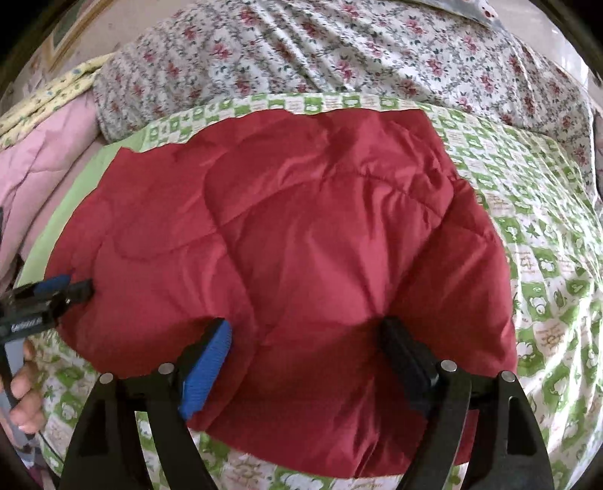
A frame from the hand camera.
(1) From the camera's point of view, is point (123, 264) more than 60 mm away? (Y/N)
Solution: Y
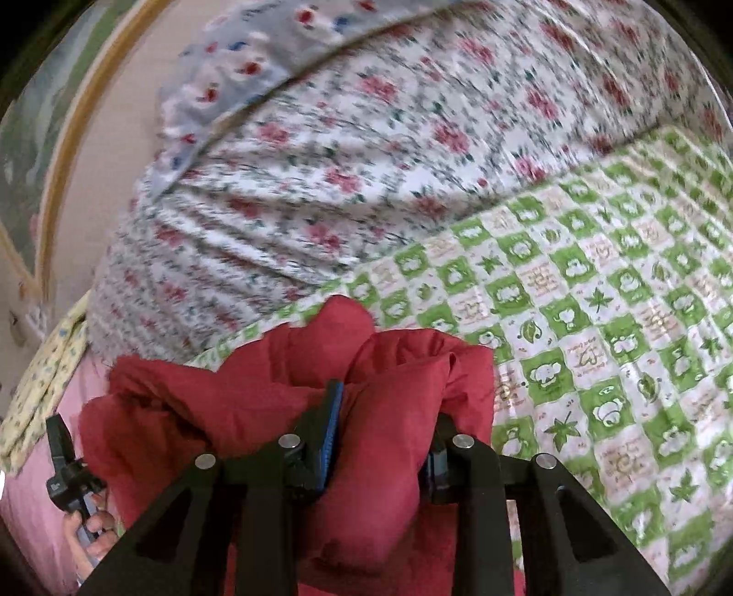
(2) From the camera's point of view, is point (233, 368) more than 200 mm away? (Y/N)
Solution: Y
